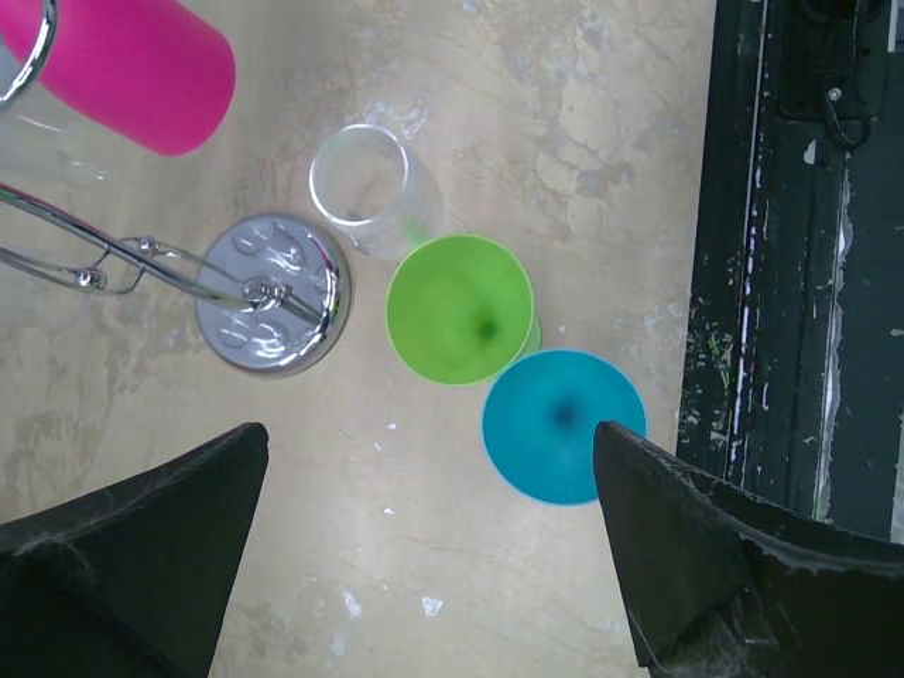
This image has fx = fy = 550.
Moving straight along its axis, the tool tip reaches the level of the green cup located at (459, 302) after 192 millimetres.
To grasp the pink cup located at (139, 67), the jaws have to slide left.
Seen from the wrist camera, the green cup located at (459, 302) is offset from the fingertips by 10 millimetres to the right.
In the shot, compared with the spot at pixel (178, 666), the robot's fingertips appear higher.
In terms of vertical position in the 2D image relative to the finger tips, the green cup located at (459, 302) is further up.
